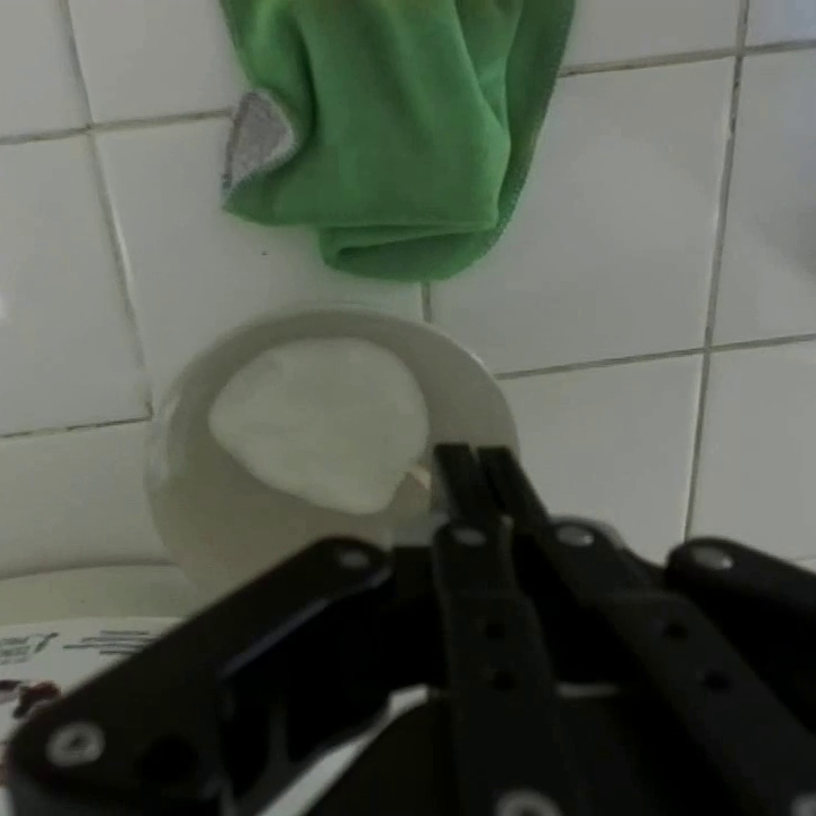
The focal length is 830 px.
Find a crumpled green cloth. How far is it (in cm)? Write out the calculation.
Location: (402, 146)
Opposite edges: (230, 141), (536, 141)
Size in the image = 536 − 230 = 306 px
Real size ≈ 10.5 cm
Distance from the camera = focal length × real size / size in the image = 830 × 10.5 / 306 = 28.5 cm
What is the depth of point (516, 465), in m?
0.16
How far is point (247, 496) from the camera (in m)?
0.32
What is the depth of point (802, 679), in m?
0.11
